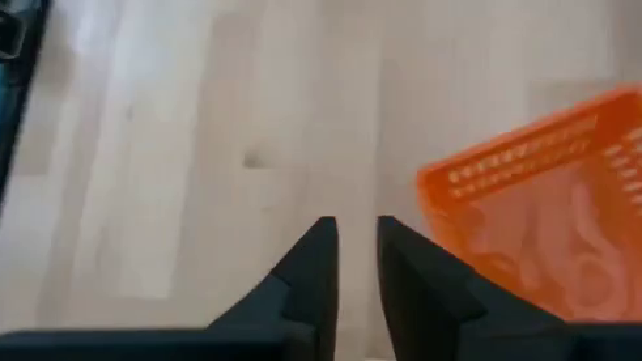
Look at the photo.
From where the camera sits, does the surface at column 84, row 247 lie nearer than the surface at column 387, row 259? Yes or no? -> No.
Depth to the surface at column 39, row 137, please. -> 37.7 centimeters.
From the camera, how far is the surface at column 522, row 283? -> 23.1 centimeters.
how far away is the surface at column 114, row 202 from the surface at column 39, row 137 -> 11.3 centimeters.
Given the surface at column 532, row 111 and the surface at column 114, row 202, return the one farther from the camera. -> The surface at column 114, row 202.
